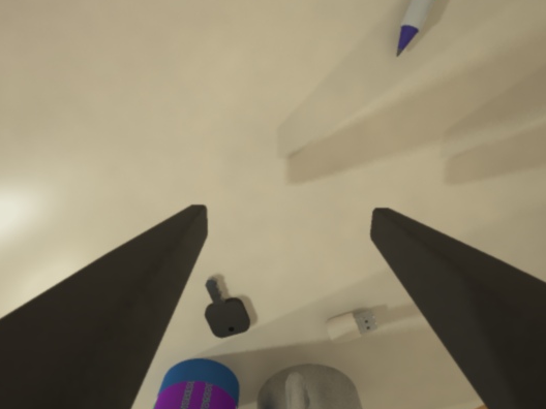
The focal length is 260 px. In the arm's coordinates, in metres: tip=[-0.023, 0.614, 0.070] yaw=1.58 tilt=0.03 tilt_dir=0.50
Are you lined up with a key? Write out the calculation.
Key: at (224, 312)
Going straight down, the gripper lands at: (284, 198)
Gap right in the image ≈ -0.036 m
Gap up in the image ≈ -0.078 m
Image right, in the arm's axes = (cos(yaw), sin(yaw)) = (cos(1.58), sin(1.58)) = (-0.009, 1.000)
Image up, in the arm's axes = (-sin(yaw), cos(yaw)) = (-1.000, -0.009)
Move = gap right * image right + gap up * image up = -0.036 * (-0.009, 1.000) + (-0.078) * (-1.000, -0.009) = (0.078, -0.035) m
Target = tip + move = (-0.023, 0.614) + (0.078, -0.035) = (0.055, 0.579) m
Distance to move = sqrt(0.078^2 + (-0.035)^2) = 0.085 m
Lined up (within 0.02 m)? 0.085 >= 0.02, so no
